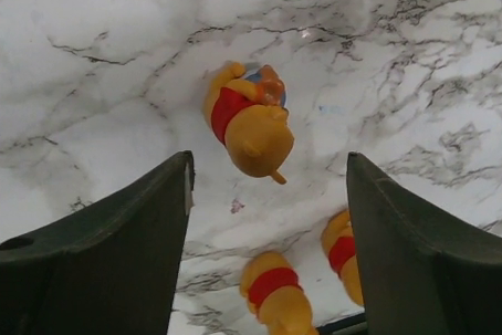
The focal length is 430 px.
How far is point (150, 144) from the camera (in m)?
0.188
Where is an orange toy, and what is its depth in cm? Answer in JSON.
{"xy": [278, 301], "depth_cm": 20.7}
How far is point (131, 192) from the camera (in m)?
0.107
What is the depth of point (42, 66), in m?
0.160
